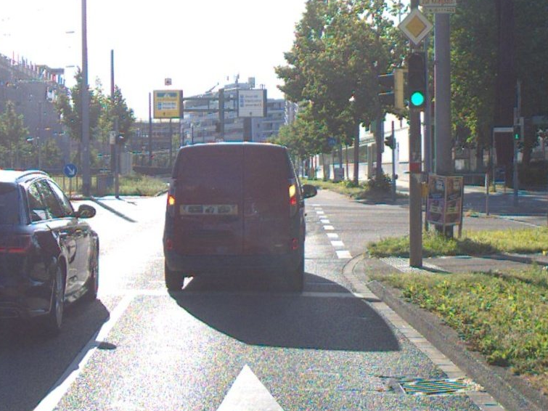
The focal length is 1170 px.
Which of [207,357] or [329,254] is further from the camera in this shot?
[329,254]

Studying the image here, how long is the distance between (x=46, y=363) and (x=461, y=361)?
3277 millimetres

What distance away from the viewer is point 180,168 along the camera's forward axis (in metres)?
13.8

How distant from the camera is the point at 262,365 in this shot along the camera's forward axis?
9.02 metres

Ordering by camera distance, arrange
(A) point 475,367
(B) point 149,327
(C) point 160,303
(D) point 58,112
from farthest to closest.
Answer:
(D) point 58,112, (C) point 160,303, (B) point 149,327, (A) point 475,367

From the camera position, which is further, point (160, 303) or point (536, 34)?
point (536, 34)

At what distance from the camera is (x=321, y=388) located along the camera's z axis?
8.17m

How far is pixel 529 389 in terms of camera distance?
7.52 metres

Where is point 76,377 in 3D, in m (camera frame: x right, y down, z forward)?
(-1.43, 1.18, 8.53)

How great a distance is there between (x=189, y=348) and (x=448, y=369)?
220 cm

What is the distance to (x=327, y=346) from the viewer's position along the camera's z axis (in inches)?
398

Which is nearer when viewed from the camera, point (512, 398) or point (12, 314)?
point (512, 398)

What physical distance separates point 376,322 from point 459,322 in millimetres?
1325

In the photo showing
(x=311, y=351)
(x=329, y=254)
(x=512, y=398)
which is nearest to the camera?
(x=512, y=398)

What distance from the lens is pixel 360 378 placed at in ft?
28.5

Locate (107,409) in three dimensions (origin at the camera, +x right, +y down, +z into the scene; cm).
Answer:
(-107, 125, 756)

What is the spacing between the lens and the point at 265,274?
14115 millimetres

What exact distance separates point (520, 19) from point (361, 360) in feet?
197

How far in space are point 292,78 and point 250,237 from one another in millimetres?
53844

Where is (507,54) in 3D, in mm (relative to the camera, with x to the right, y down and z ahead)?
(12605, -7761, 63192)

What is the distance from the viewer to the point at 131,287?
1497 cm

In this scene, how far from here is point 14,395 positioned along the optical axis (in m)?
7.82

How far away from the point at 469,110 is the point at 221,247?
184 ft
